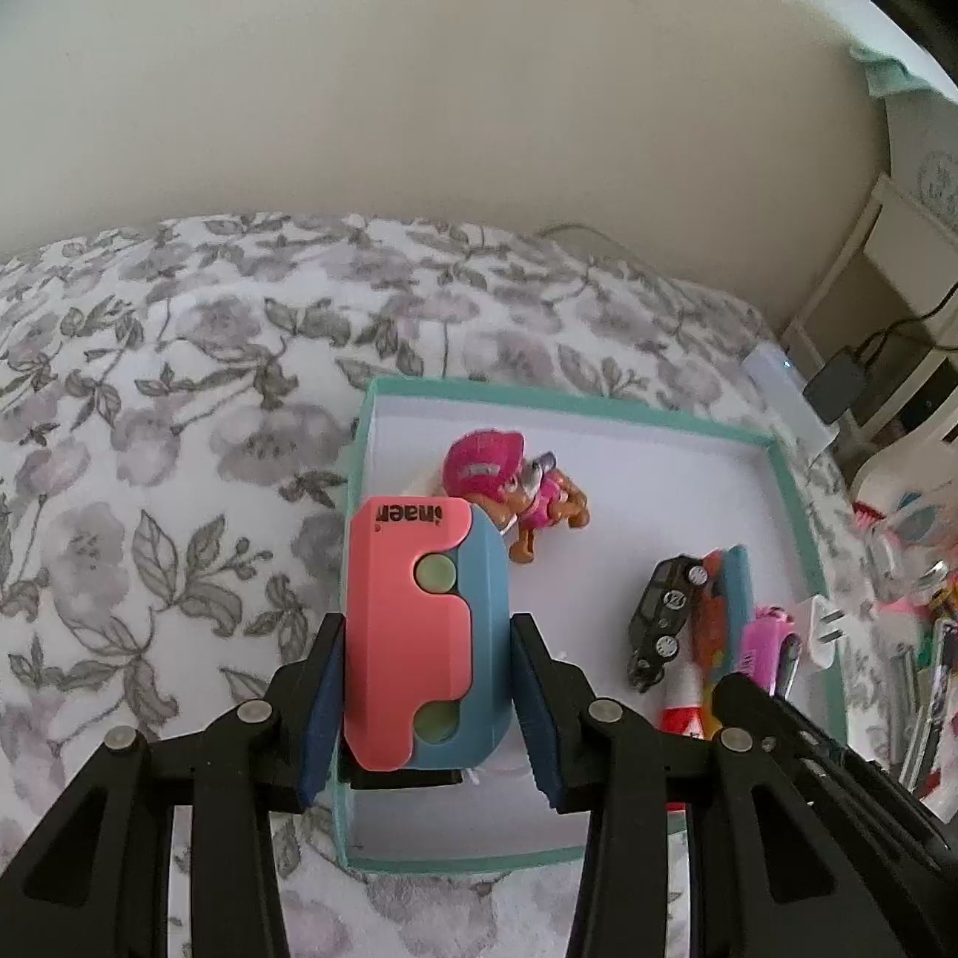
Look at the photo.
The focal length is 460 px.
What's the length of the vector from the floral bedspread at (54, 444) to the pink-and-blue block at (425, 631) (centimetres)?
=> 28.9cm.
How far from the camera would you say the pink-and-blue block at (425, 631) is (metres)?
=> 0.108m.
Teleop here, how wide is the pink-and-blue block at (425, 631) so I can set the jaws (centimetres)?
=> 4.1cm.
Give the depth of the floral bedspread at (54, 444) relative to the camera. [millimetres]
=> 231mm.
